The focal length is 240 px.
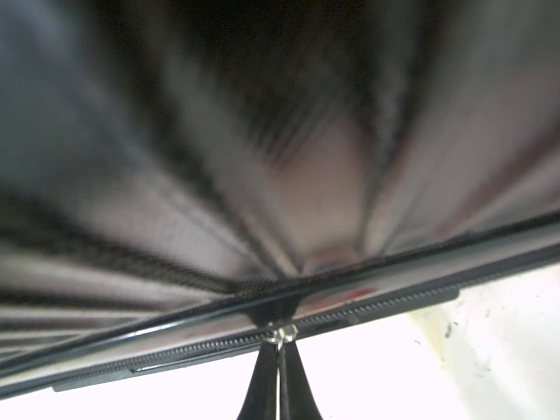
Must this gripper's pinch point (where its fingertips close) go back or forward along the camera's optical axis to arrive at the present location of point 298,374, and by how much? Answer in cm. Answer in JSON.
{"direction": "back", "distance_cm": 2.5}

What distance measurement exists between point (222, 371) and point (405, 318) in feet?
0.464

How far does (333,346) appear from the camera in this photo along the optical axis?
0.173 metres

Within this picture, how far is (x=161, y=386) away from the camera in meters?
0.188

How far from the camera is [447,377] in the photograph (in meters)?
0.153

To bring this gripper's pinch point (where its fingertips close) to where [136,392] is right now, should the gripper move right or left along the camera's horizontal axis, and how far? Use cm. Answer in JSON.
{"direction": "left", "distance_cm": 11.5}

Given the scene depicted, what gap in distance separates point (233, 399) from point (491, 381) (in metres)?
0.169

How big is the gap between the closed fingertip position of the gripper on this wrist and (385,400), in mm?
114

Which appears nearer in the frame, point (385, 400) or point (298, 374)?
point (298, 374)

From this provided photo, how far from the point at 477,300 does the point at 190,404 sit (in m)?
0.220

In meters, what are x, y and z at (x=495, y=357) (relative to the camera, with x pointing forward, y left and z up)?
(0.152, -0.134, -0.086)

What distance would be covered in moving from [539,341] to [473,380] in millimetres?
46

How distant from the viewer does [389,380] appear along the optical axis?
0.159 metres

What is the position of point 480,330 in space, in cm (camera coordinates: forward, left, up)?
(15.9, -13.1, -7.4)

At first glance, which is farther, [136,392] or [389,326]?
[136,392]

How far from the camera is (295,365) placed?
0.241ft

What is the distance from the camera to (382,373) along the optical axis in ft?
0.530

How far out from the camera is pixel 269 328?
0.351 feet

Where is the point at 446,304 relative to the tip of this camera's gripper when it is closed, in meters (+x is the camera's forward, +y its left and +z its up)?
(0.072, -0.118, -0.012)

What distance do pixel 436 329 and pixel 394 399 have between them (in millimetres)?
51

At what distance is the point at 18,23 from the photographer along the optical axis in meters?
0.029

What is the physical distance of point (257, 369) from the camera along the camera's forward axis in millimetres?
72

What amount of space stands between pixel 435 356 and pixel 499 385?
34 millimetres

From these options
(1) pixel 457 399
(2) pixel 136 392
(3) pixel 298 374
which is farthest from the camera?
(2) pixel 136 392

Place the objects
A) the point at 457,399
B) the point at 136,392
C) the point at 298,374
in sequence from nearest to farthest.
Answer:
the point at 298,374 → the point at 457,399 → the point at 136,392

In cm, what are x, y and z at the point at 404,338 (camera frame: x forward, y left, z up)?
(16.6, -8.5, -8.3)
